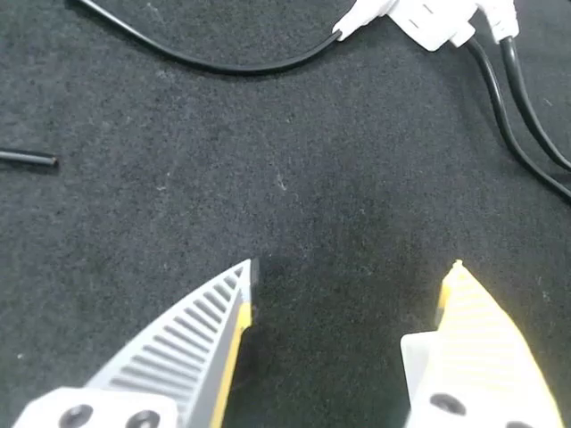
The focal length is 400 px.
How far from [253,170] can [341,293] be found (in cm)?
6.5

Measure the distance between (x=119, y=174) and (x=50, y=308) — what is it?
2.05 inches

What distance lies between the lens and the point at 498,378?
0.09 m

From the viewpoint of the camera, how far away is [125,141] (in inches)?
6.20

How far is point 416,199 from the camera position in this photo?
0.663 ft

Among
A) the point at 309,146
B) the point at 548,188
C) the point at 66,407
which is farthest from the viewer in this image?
the point at 548,188

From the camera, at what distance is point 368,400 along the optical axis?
16.4cm

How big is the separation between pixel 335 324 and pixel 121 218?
0.10 meters

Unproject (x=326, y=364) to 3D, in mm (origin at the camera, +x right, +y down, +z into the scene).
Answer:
(20, 61, 162)

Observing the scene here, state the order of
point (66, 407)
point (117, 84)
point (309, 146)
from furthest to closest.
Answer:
point (309, 146) > point (117, 84) > point (66, 407)

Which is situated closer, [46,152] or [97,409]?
[97,409]

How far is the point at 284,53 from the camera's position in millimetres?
198

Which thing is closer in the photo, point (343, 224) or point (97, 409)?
point (97, 409)

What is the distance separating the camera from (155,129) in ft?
0.54

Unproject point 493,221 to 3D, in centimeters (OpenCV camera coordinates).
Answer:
(11.7, 0.5, 21.7)

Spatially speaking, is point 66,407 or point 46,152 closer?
point 66,407

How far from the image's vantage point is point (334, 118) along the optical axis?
0.649 feet

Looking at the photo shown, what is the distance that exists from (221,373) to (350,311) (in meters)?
0.09

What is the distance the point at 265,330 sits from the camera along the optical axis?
0.515 feet

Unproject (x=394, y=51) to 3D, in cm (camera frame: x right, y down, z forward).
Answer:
(6.6, -8.9, 22.5)

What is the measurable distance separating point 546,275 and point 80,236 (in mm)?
231

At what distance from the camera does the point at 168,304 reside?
0.481ft

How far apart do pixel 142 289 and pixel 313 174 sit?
0.09 m
